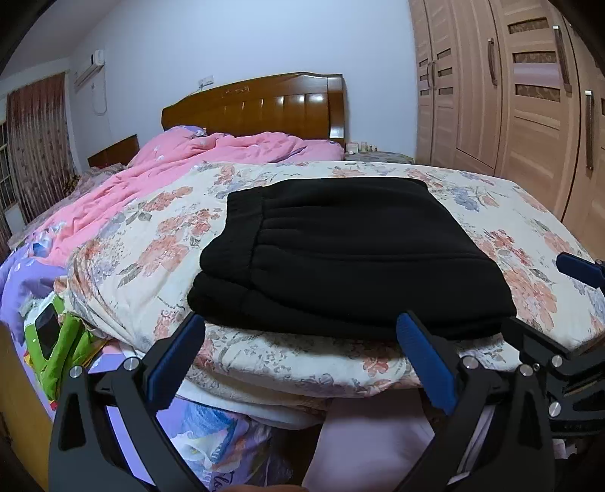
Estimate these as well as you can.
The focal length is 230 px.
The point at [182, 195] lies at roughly 54 cm from the camera.
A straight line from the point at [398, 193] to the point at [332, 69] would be 186 cm long.
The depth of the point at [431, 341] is 8 cm.
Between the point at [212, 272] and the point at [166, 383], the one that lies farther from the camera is the point at [212, 272].
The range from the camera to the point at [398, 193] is 27 cm.
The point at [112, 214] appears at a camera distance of 63 cm.
